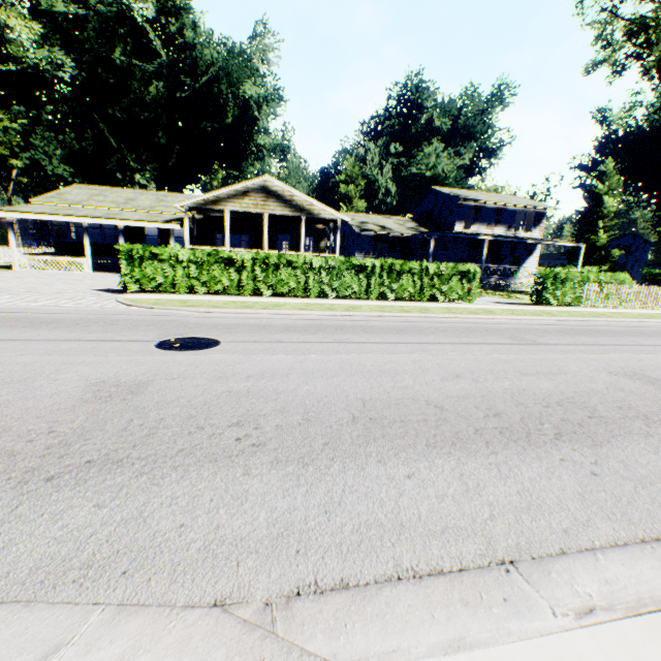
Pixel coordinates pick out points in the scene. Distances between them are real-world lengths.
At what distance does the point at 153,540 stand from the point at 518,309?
15.2m

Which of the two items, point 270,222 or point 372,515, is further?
point 270,222

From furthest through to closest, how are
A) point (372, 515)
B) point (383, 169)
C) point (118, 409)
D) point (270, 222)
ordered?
point (383, 169) > point (270, 222) > point (118, 409) > point (372, 515)

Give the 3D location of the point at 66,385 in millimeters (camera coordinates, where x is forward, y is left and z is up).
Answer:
(4016, 3206, -671)

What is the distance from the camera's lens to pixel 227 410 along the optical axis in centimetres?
359

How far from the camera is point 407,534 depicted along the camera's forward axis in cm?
207

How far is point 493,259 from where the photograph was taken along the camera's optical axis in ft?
113

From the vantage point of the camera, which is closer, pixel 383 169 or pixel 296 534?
pixel 296 534

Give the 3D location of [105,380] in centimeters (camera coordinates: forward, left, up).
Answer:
(425, 289, -64)

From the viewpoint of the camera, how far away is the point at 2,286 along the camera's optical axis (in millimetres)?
12703

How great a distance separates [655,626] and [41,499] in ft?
11.7

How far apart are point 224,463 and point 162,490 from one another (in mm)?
477

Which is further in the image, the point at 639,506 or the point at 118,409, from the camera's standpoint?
the point at 118,409

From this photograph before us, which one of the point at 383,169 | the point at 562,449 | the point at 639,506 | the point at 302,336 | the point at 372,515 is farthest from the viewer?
the point at 383,169

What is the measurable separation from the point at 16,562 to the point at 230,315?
7.95 metres

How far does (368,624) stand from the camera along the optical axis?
5.07 feet

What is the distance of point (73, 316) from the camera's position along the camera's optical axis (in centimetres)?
793

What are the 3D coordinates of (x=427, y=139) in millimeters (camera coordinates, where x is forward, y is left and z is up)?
(51125, -14938, 29477)

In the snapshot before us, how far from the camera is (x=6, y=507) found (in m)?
2.14

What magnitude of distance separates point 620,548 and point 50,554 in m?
3.33

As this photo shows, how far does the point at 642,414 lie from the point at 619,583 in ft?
10.7

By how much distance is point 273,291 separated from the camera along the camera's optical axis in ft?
44.1

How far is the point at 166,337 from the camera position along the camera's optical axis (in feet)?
21.6
